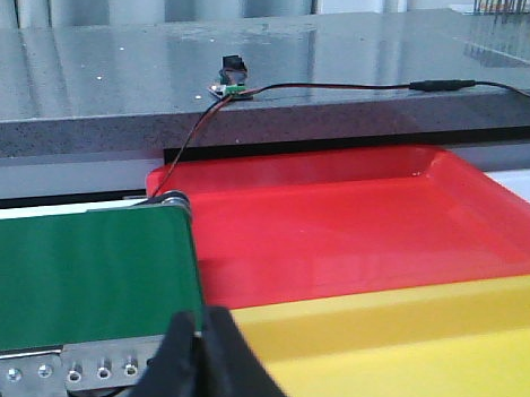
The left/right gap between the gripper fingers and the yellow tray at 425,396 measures 5 in to the right.
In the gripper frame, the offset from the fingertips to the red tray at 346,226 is 5 in to the right, 5 in down and 15 in forward.
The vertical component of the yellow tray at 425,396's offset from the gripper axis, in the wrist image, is 6 in down.
